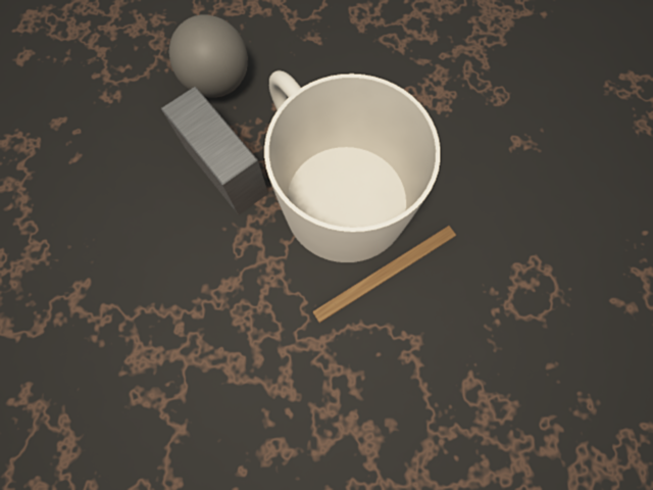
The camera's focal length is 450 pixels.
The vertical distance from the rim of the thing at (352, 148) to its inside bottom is 7.7 centimetres.
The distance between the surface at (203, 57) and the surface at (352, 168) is 13.0 centimetres.
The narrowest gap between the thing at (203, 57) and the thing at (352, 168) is 3.5 centimetres.
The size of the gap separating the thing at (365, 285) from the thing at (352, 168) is 1.0 centimetres.
